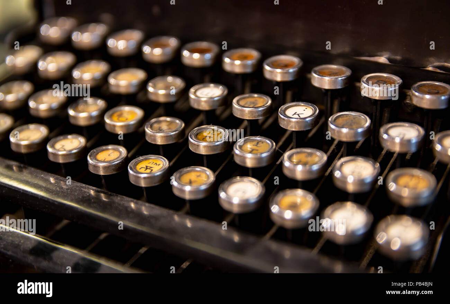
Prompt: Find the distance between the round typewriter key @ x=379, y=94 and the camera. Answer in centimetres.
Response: 23

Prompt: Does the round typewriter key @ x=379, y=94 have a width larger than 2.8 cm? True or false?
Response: false

